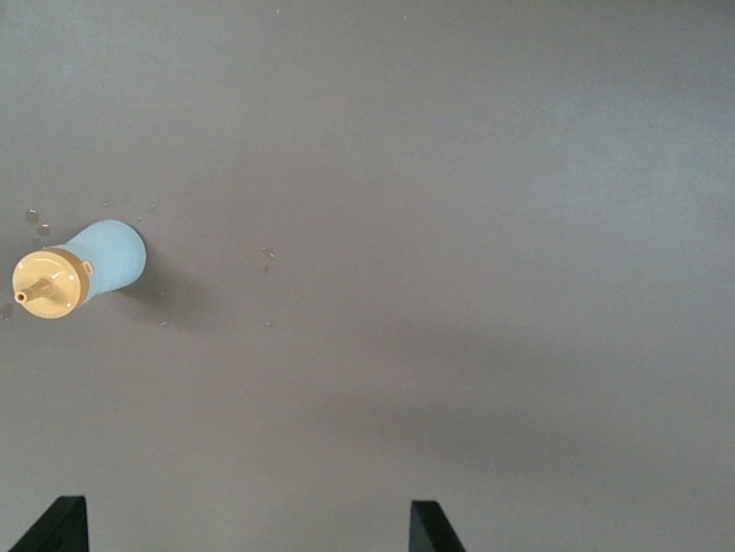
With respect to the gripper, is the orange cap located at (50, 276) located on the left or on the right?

left

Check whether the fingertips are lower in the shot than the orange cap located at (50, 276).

yes

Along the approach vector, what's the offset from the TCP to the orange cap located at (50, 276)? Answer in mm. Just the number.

260

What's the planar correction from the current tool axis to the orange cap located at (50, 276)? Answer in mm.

167 to the left; 56 up

